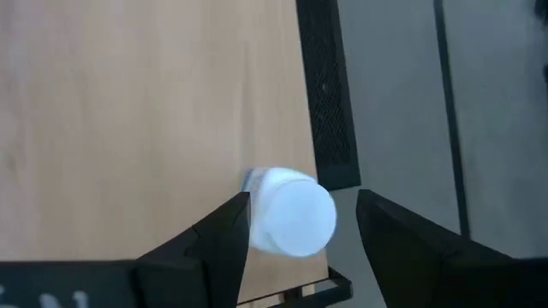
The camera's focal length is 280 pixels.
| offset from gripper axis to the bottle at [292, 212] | 0.2 centimetres to the left; 2.3 centimetres down. |
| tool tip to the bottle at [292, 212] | 3.7 centimetres. |
